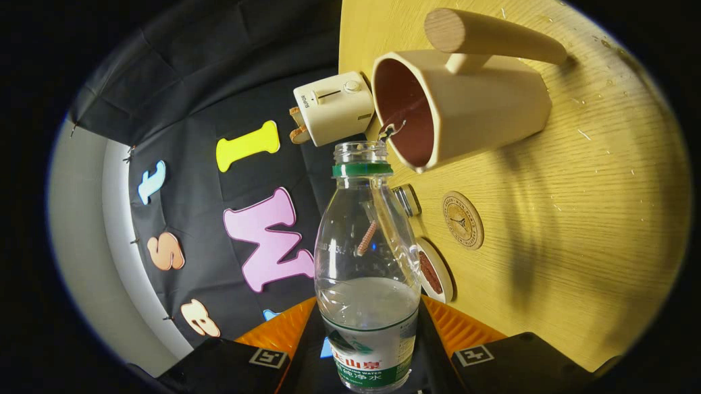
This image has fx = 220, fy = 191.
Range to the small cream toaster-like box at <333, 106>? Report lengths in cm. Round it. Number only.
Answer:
40
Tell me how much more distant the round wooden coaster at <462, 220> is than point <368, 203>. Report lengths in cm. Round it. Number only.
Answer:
17
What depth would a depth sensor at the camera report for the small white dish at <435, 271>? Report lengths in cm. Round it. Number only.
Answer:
38
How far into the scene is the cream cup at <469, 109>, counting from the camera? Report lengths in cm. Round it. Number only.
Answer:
7
